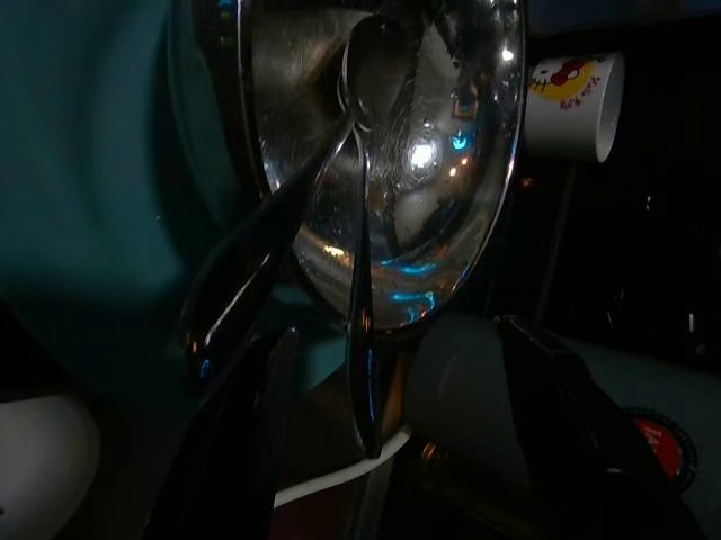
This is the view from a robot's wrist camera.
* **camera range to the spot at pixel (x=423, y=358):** 36.0 centimeters
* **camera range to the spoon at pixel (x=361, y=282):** 13.0 centimeters
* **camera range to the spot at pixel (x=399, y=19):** 16.8 centimeters
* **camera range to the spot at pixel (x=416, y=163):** 19.3 centimeters
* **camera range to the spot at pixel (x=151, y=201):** 14.0 centimeters
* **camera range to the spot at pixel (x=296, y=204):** 9.4 centimeters
